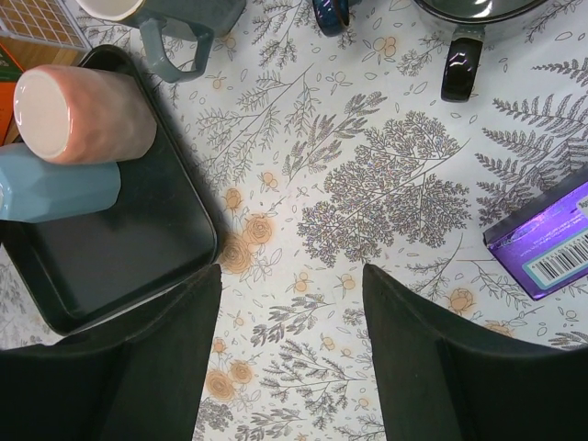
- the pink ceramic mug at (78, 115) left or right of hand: left
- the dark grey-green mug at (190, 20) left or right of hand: left
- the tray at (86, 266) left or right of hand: left
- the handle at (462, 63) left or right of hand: right
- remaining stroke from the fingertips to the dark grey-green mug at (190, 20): 19.1cm
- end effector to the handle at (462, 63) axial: 10.0cm
